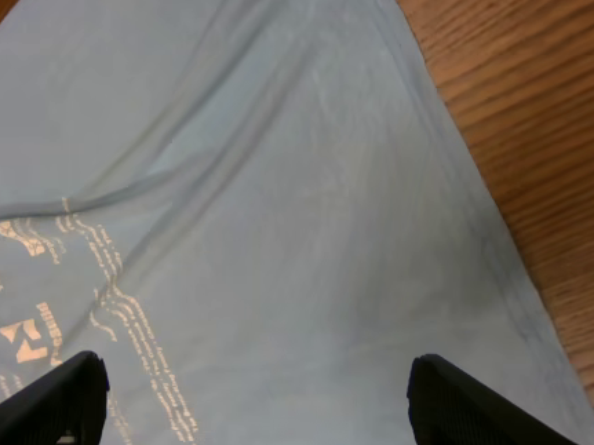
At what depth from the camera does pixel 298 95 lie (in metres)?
0.261

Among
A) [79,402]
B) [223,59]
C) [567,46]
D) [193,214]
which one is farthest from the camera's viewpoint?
[193,214]

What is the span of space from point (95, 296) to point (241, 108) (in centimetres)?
19.0

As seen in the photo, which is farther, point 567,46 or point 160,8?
point 160,8

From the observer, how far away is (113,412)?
14.04 inches

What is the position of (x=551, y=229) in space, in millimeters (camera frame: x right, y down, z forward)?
(130, 3, 241)

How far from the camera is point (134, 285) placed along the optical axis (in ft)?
1.065

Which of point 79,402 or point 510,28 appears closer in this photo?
point 79,402

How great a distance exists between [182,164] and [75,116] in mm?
94

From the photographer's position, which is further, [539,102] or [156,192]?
[156,192]

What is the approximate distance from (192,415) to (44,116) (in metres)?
0.251

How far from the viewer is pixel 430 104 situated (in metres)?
0.243

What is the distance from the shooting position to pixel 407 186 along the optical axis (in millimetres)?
256

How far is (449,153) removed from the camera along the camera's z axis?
246 mm

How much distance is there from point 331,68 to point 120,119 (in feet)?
0.488

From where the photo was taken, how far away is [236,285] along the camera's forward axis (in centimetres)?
30.0

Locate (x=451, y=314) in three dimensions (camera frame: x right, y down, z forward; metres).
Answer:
(0.087, 0.053, 0.264)

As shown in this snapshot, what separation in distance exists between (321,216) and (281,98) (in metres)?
0.075

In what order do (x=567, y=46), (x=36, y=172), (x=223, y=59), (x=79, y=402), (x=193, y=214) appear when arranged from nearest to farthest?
(x=79, y=402), (x=567, y=46), (x=223, y=59), (x=193, y=214), (x=36, y=172)

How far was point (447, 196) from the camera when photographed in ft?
0.824

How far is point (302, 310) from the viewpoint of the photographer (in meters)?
0.290

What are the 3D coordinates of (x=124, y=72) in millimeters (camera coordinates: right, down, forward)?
(-116, -101, 289)

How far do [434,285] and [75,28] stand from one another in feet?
0.948
